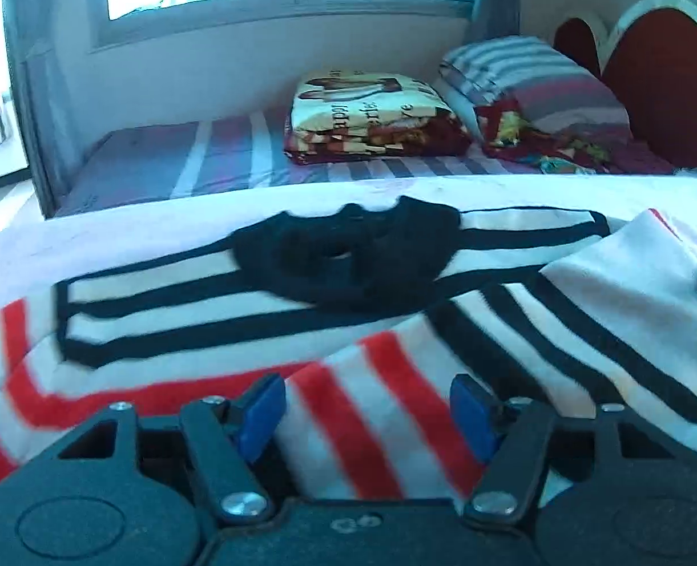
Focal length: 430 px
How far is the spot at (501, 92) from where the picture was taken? 45.7 inches.
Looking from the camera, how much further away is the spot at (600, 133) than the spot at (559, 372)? 37.7 inches.
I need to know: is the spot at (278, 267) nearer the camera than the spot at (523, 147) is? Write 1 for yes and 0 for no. 1
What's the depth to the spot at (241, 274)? 9.1 inches.
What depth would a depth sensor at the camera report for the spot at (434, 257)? 9.5 inches.
